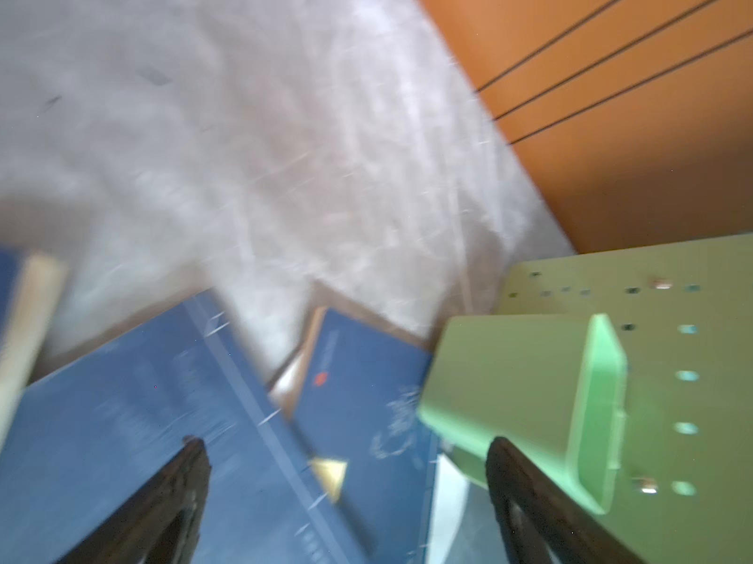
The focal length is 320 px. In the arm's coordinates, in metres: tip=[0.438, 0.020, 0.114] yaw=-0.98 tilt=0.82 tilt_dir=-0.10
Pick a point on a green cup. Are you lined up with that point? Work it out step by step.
Green cup: at (520, 390)
Where the gripper would land if lowered straight down: (256, 404)
Error right in the image ≈ 0.130 m
Error up in the image ≈ 0.000 m
Image right, in the arm's axes = (cos(yaw), sin(yaw)) = (cos(-0.98), sin(-0.98)) = (0.557, -0.830)
Image up, in the arm's axes = (-sin(yaw), cos(yaw)) = (0.830, 0.557)
Move = error right × image right + error up × image up = 0.130 × (0.557, -0.830) + 0.000 × (0.830, 0.557) = (0.072, -0.108) m
Target = tip + move = (0.438, 0.020) + (0.072, -0.108) = (0.510, -0.088) m
Length of the move = √(0.072² + (-0.108)²) = 0.130 m
Lined up (within 0.02 m)? 0.130 ≥ 0.02, so no
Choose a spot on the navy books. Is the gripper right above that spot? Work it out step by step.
Navy books: at (143, 440)
Where the gripper would land if lowered straight down: (256, 404)
Error right in the image ≈ -0.047 m
Error up in the image ≈ -0.009 m
Image right, in the arm's axes = (cos(yaw), sin(yaw)) = (cos(-0.98), sin(-0.98)) = (0.557, -0.830)
Image up, in the arm's axes = (-sin(yaw), cos(yaw)) = (0.830, 0.557)
Move = error right × image right + error up × image up = -0.047 × (0.557, -0.830) + (-0.009) × (0.830, 0.557) = (-0.034, 0.034) m
Target = tip + move = (0.438, 0.020) + (-0.034, 0.034) = (0.404, 0.054) m
Length of the move = √((-0.034)² + 0.034²) = 0.048 m
Lined up (within 0.02 m)? 0.048 ≥ 0.02, so no
